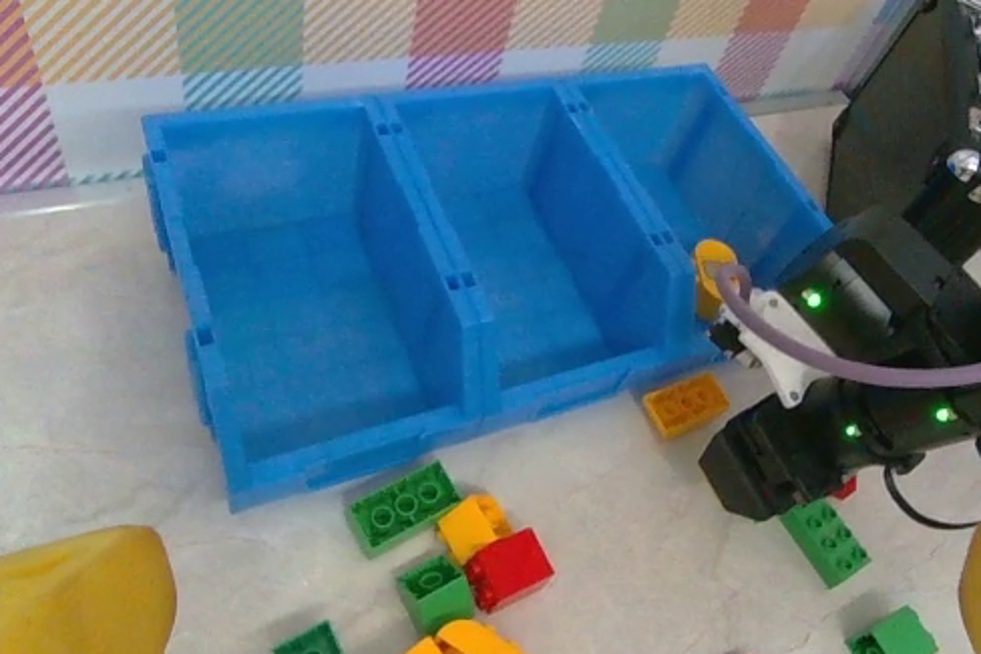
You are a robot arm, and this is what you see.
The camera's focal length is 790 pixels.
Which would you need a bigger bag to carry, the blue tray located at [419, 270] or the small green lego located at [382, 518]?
the blue tray

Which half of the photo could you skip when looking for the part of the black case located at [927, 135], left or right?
left

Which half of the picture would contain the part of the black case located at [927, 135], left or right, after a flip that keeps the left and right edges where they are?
right

